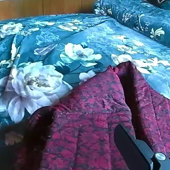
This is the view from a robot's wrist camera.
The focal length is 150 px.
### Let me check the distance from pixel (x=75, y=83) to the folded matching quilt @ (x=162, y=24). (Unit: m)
Close to 0.920 m.

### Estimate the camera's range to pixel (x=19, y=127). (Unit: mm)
That's 297 mm.

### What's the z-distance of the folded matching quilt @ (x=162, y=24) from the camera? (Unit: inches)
About 37.6 in.

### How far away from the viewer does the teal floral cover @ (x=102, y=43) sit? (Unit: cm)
79.3 cm from the camera.

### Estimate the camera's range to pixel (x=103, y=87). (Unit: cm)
Pixel (x=103, y=87) sits about 38.7 cm away.

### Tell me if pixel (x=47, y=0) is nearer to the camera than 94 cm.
No.

